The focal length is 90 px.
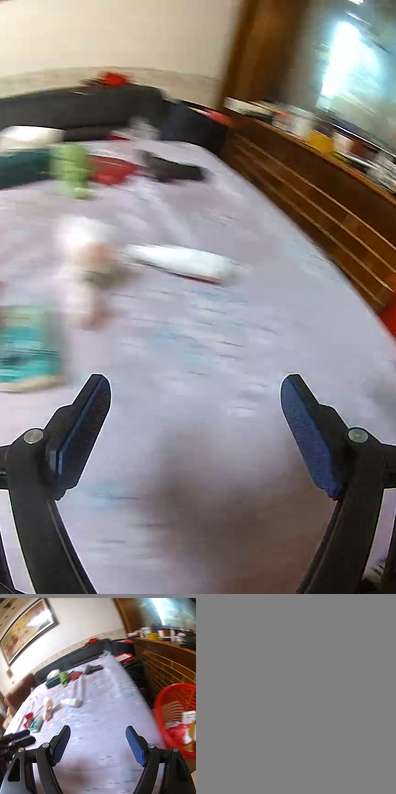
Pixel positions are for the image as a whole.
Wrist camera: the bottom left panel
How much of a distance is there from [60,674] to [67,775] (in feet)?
1.880

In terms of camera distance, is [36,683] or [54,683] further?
[36,683]

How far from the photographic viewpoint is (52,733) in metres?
0.265

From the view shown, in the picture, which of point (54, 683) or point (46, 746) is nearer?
point (46, 746)

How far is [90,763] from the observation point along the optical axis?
0.519 feet

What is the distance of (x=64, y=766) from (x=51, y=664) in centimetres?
190.3

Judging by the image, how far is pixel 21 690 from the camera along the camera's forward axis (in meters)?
1.444

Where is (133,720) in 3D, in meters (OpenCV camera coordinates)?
(0.086, 0.059, 0.205)

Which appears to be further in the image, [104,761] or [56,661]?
[56,661]

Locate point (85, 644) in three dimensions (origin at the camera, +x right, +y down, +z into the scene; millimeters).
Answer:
(-226, -961, 1525)

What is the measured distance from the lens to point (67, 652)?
1.674m

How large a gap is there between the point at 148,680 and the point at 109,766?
1.014 meters

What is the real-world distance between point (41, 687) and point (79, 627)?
1403mm

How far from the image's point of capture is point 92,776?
5.23 inches

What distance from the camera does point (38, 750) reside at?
0.059m

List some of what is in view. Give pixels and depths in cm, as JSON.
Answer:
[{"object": "lilac-covered desk", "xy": [99, 718], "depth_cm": 25.2}]

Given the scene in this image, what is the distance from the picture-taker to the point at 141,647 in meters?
0.827

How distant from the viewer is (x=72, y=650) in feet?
5.457
